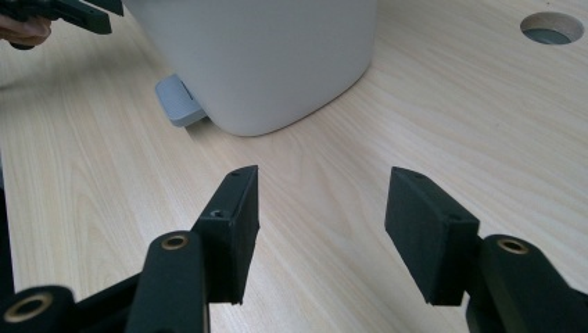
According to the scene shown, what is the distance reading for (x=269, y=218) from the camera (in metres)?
0.232

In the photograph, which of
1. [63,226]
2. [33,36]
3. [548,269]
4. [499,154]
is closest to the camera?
[548,269]

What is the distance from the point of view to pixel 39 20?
0.922ft

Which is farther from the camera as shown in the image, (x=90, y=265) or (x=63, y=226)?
(x=63, y=226)

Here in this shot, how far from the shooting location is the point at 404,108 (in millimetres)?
263

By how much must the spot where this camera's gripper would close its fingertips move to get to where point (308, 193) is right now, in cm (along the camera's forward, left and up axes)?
(12.5, -0.3, -1.5)

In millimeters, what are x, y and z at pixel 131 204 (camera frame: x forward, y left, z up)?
(263, 143, -34)

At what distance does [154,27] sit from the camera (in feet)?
0.613

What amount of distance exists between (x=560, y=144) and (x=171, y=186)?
0.311m

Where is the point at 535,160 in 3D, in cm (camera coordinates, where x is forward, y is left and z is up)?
(21.8, -17.7, 0.4)

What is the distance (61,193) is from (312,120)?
0.812 ft

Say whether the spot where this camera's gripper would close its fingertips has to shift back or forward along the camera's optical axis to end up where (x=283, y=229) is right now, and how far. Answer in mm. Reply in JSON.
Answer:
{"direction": "forward", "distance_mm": 113}

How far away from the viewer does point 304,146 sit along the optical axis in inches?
10.30

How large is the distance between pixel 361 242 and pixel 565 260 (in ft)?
0.398

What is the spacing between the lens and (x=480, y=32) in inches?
11.65

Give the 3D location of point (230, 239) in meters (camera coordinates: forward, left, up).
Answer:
(0.072, 0.015, -0.018)

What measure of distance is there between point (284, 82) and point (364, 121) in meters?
0.079

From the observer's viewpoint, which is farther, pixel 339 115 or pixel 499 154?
pixel 339 115

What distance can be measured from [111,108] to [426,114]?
0.329 m

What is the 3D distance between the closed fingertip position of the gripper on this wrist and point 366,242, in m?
0.115

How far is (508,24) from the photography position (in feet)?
0.969

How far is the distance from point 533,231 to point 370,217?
4.04 inches

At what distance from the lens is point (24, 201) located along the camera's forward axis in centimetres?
28.7

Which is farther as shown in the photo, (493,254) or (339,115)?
(339,115)

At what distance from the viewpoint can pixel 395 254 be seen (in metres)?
0.202

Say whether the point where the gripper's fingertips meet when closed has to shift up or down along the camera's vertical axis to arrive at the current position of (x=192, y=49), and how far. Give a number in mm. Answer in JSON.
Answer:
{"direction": "up", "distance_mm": 82}

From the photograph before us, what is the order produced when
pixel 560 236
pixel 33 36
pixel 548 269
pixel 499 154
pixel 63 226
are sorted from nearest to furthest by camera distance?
1. pixel 548 269
2. pixel 560 236
3. pixel 499 154
4. pixel 63 226
5. pixel 33 36
